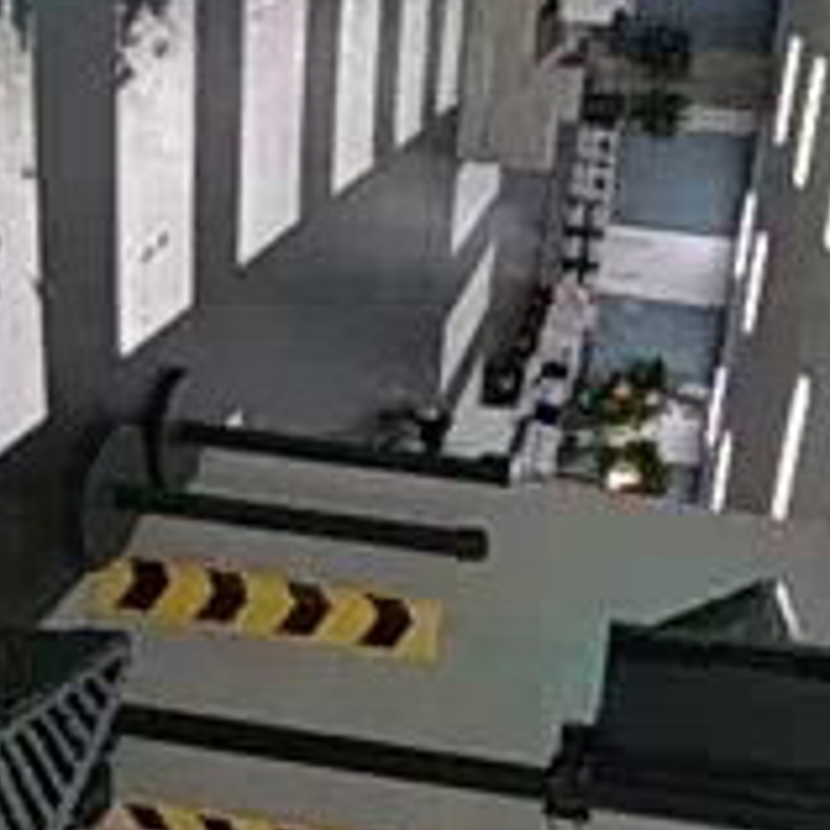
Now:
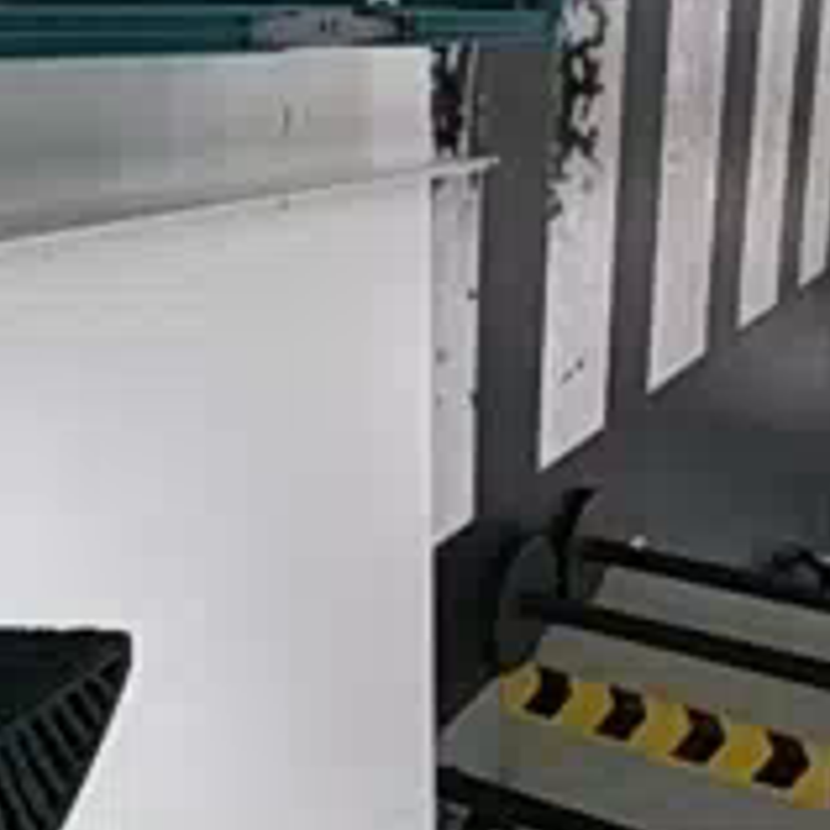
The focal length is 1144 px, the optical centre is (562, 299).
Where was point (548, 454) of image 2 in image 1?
[131, 337]
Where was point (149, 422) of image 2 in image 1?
out of view
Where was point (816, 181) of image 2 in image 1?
[410, 38]
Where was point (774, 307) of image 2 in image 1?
[370, 169]
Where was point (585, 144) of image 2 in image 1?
[156, 3]
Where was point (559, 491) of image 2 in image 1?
[146, 374]
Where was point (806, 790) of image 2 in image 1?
[410, 647]
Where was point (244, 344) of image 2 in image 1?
out of view
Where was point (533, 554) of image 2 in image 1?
[119, 443]
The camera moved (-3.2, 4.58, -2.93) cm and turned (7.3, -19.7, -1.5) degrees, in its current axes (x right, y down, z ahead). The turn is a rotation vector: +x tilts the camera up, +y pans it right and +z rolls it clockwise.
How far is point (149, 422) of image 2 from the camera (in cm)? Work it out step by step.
In image 1: out of view, so can't triangulate
Depth by eye ~ 51.5 cm
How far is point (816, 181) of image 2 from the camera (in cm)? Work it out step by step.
In image 1: (410, 38)
Lens distortion: small
With the camera's turn undone = (410, 38) rotated by (-7.3, 19.7, 1.5) degrees = (812, 188)
Shift in y = 188 - 181 = 7 px, too small to triangulate
Depth by eye ~ 515.1 cm
